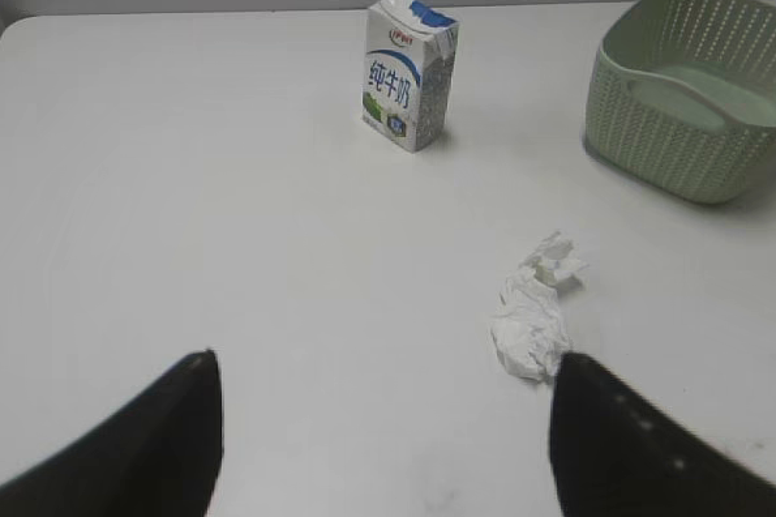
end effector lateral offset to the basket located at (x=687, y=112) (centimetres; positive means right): 21.3
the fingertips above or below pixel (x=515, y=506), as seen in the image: above
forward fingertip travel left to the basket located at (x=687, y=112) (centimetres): 34.7
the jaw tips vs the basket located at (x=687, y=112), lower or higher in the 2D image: lower
